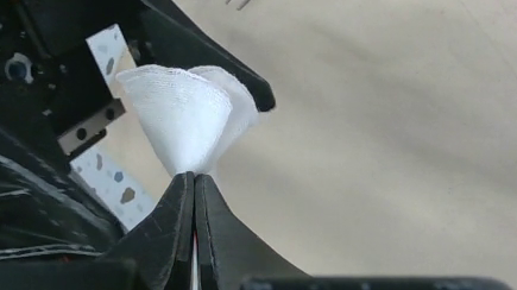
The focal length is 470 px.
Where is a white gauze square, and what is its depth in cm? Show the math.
Location: (188, 114)
Edges: (145, 132), (238, 80)
Span in the image = sqrt((238 - 145)^2 + (132 - 80)^2) = 107 px
Real span ≈ 3.6 cm
Depth = focal length * real span / span in the image = 470 * 3.6 / 107 = 15.8 cm
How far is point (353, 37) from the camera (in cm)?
31.7
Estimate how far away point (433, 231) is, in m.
0.274
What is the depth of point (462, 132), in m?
0.266
